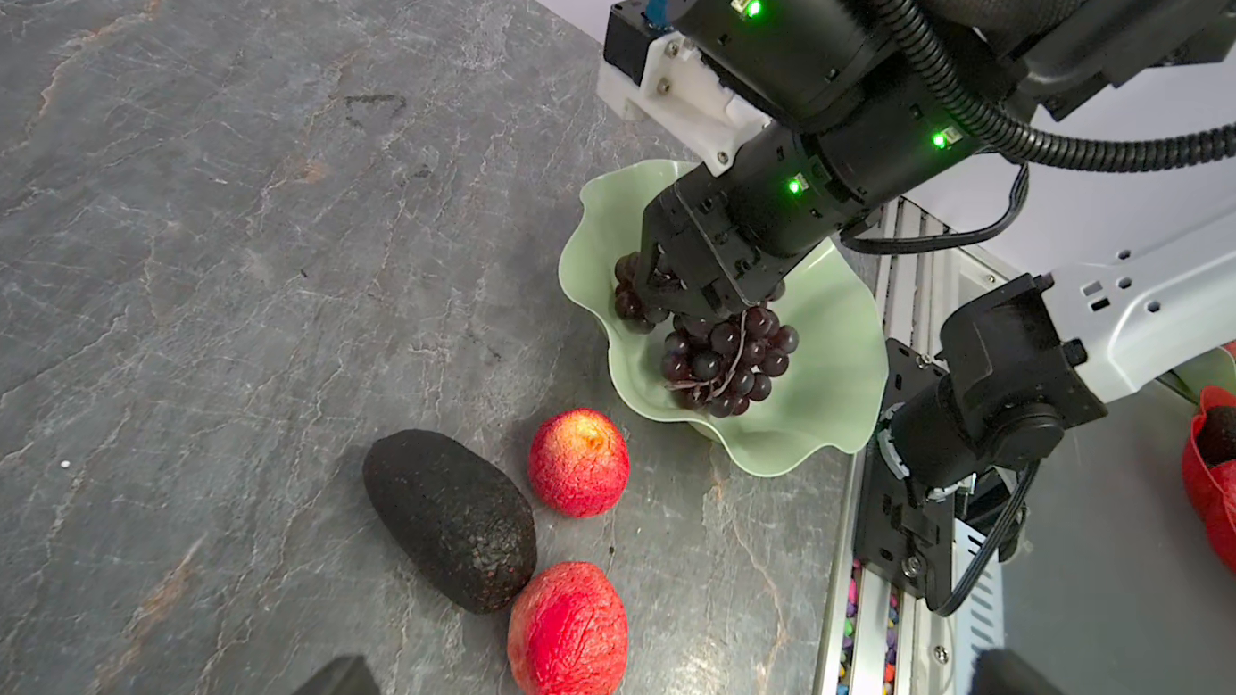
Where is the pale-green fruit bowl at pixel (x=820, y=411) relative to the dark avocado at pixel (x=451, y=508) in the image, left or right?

right

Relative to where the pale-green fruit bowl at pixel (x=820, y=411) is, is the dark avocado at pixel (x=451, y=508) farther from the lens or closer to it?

closer

